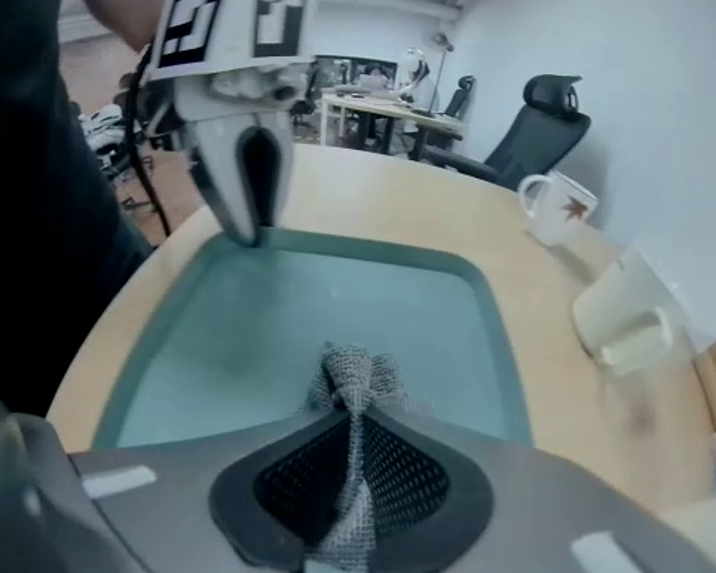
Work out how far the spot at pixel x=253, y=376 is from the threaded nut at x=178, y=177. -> I can't find the threaded nut in this picture.
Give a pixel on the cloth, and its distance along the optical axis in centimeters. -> x=355, y=376, 11.3 cm
